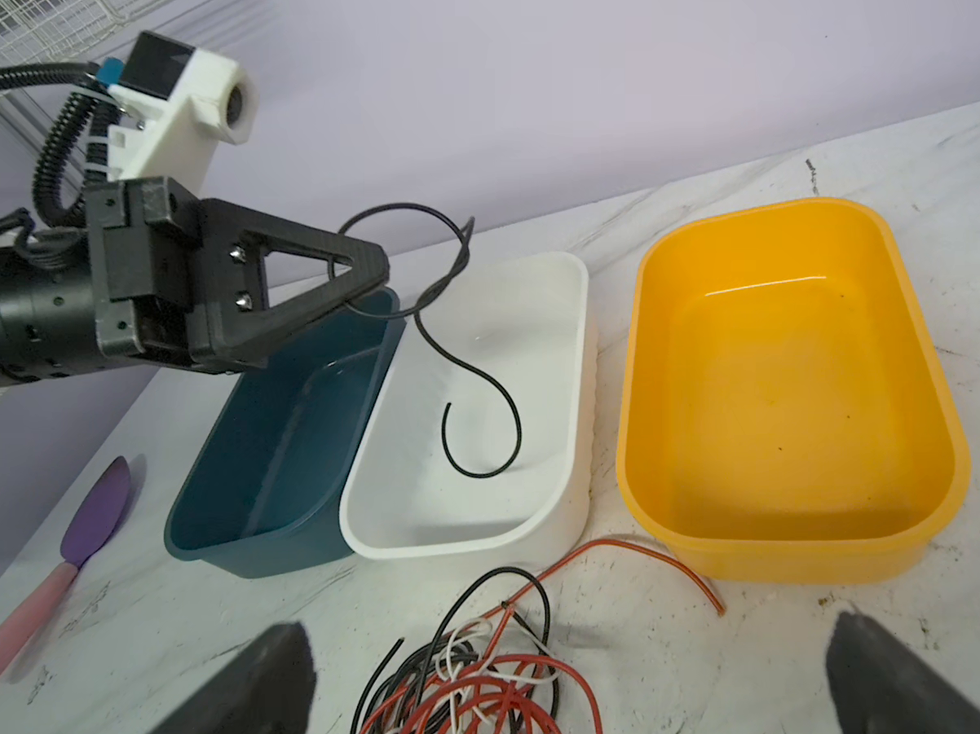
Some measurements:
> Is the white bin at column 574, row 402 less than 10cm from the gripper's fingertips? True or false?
False.
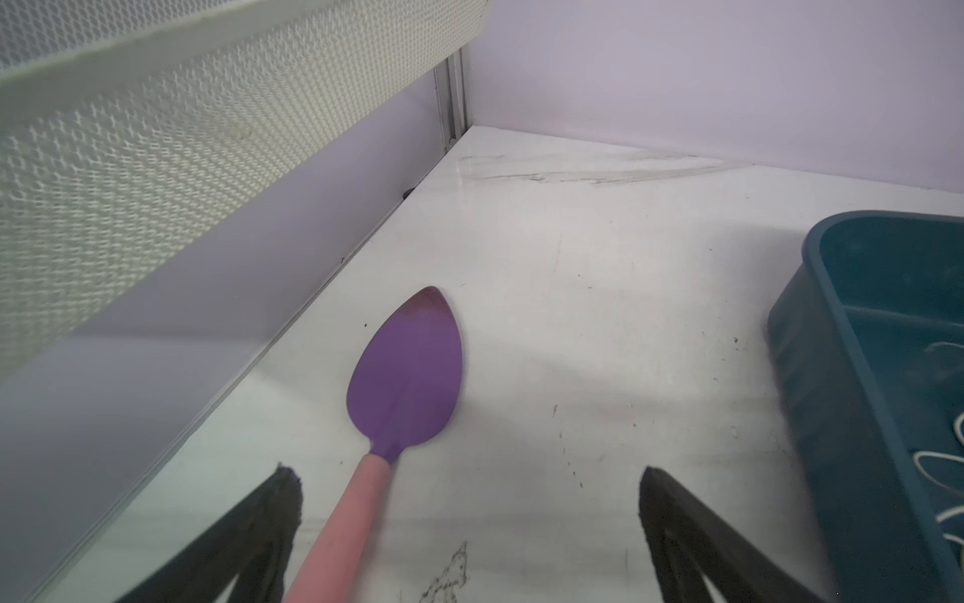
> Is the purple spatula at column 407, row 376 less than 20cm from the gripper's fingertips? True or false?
True.
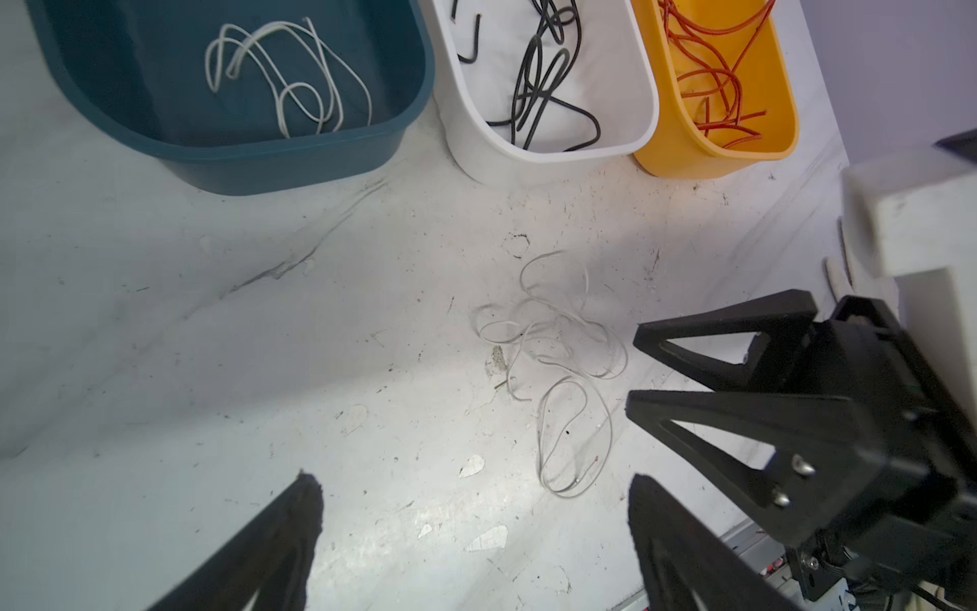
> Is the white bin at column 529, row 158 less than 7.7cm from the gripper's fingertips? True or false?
False.
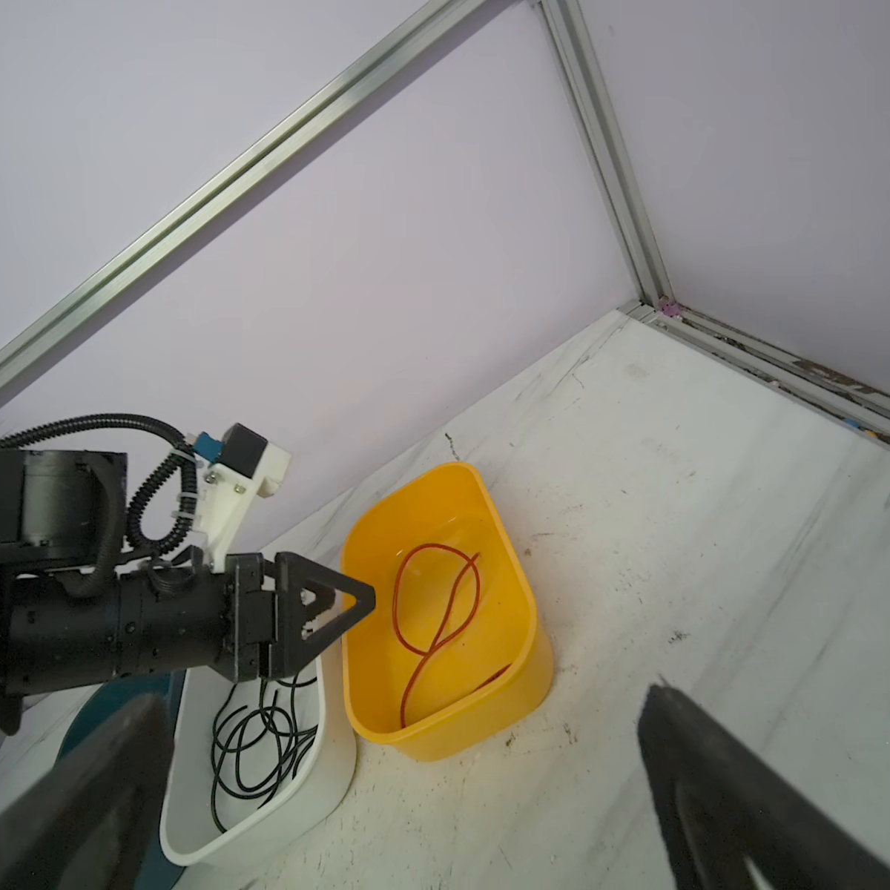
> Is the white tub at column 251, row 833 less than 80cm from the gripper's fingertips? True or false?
True.
